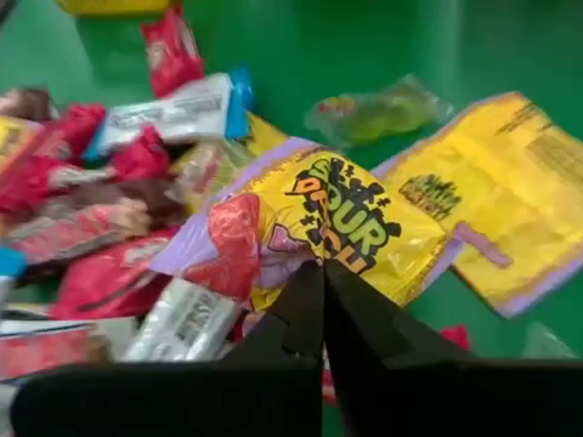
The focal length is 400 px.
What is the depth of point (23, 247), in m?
0.178
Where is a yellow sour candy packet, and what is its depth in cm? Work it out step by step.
Pixel: (532, 196)
Edge pixels: (467, 110), (580, 266)
Span in pixels = √((580 − 467)² + (266 − 110)²) = 193 px
Real span ≈ 8.2 cm
Distance from the camera = focal length × real span / span in pixels = 400 × 8.2 / 193 = 17.0 cm
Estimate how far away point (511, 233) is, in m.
0.155
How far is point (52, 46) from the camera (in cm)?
30.4
